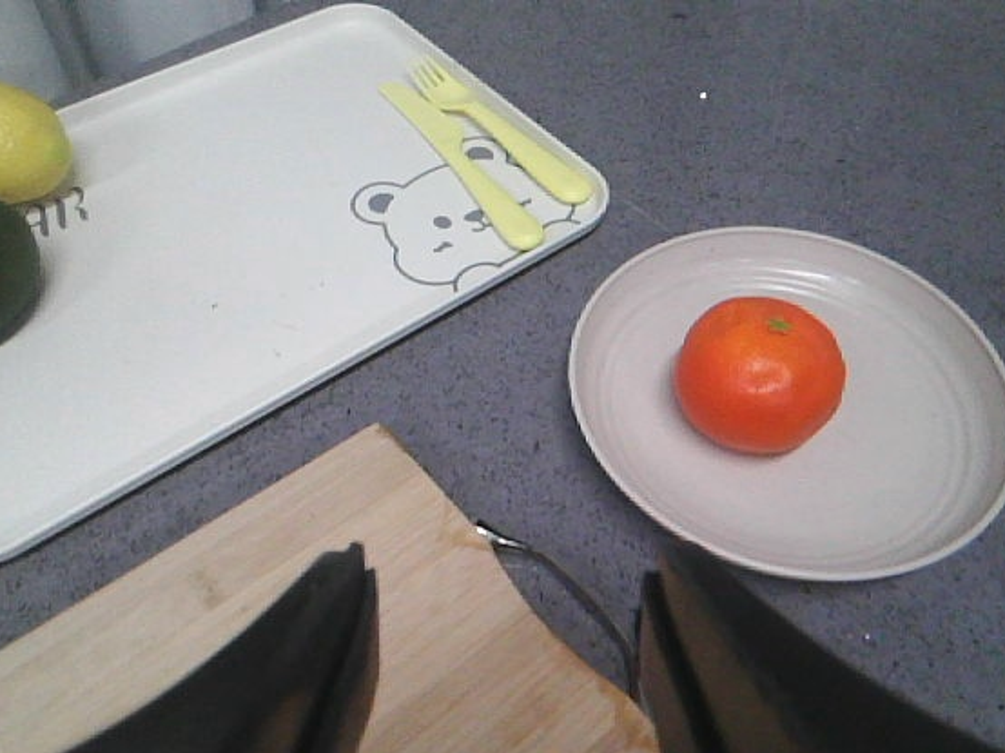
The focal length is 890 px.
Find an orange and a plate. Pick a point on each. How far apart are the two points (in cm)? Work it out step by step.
Orange: at (759, 372), depth ≈ 37.0 cm
Plate: at (913, 467), depth ≈ 40.5 cm
Difference in the image plane ≈ 9.0 cm
Depth difference = 40.5 − 37.0 = 3.5 cm
Straight-line distance = √(difference in the image plane² + depth difference²) = √(9.0² + 3.5²) = 9.7 cm
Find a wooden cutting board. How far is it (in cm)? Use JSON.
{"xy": [490, 715], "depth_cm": 32.1}
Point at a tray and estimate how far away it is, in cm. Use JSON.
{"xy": [243, 234], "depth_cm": 48.4}
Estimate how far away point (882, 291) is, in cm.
45.2
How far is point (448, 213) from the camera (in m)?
0.50
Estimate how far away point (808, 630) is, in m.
0.36
